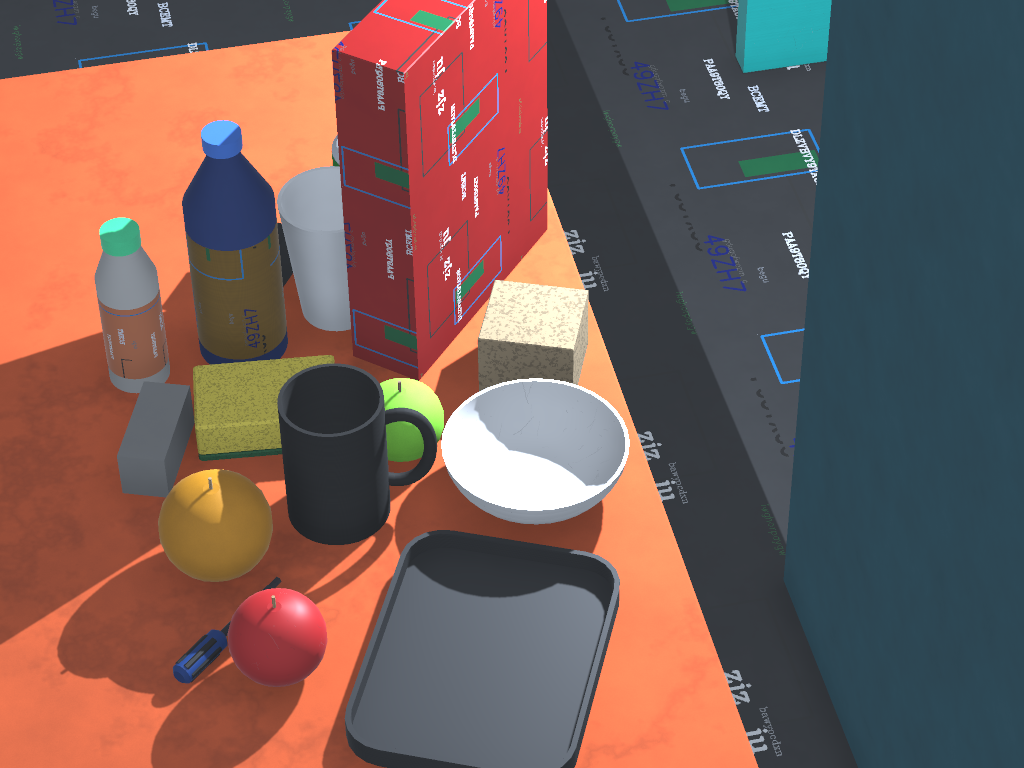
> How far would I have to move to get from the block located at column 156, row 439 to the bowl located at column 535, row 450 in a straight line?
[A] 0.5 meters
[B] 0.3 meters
[B]
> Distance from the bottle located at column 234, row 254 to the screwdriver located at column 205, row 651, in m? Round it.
0.3 meters.
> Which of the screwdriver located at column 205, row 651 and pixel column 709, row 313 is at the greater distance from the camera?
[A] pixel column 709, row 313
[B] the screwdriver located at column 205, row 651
[A]
